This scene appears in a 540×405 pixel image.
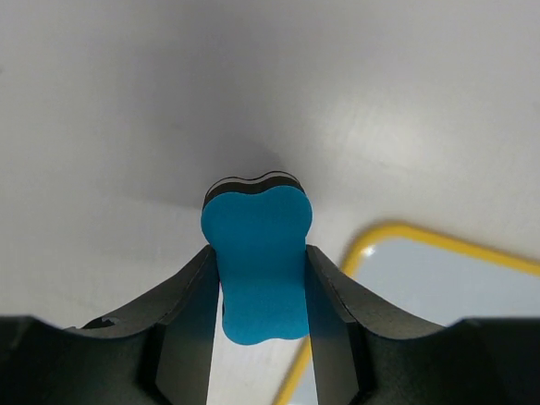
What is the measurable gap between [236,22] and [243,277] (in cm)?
9.5

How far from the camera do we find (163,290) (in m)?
0.096

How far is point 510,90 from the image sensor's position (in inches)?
5.74

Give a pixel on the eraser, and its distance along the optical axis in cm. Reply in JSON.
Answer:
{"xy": [255, 260], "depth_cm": 13.5}

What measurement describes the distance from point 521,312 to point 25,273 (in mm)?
257

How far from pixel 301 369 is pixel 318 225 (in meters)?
0.093

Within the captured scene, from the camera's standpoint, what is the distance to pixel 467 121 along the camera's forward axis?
0.150 meters

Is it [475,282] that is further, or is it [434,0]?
[475,282]

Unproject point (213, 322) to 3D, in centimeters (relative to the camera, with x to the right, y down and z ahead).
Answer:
(-2.0, 4.1, 12.4)

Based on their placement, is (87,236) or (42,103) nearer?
(42,103)

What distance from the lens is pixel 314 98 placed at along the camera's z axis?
0.478 ft

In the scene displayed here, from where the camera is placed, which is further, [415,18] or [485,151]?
[485,151]

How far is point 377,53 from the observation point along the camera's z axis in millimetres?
139

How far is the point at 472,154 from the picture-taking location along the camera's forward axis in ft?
0.512

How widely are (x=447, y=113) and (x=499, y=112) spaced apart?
22 millimetres

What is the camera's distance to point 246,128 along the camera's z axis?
0.150 meters

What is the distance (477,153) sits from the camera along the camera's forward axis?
0.512 ft

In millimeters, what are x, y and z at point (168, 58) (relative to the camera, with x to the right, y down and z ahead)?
(-39, -55, 139)
